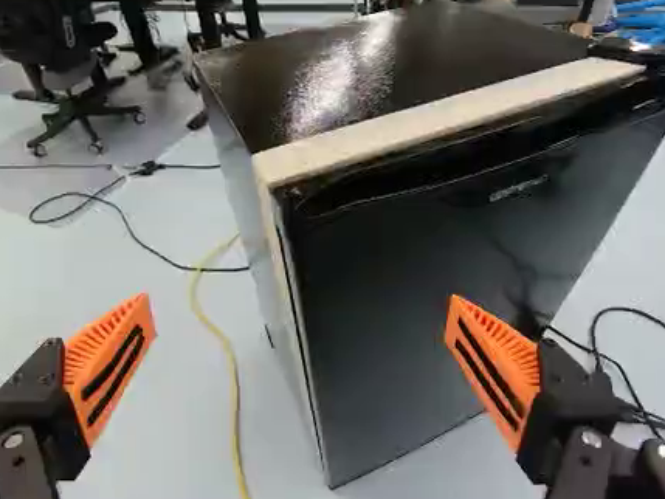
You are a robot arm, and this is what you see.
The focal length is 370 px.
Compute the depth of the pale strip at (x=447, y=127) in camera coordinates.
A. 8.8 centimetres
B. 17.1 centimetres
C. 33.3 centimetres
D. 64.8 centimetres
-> C.
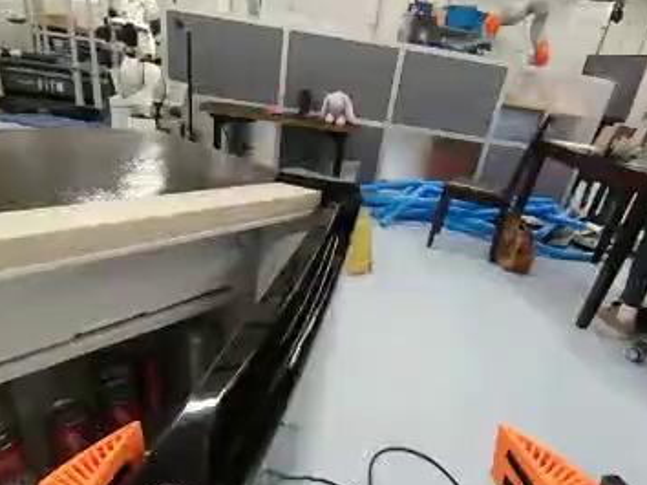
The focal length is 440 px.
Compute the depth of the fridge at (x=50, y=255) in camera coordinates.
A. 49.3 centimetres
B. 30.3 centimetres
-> B.
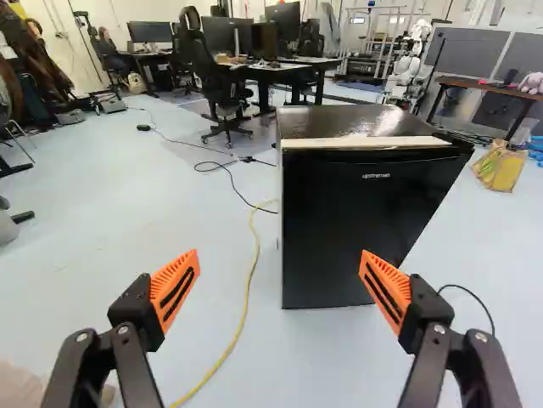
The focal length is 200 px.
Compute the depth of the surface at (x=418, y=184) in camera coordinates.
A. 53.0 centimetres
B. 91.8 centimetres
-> A.
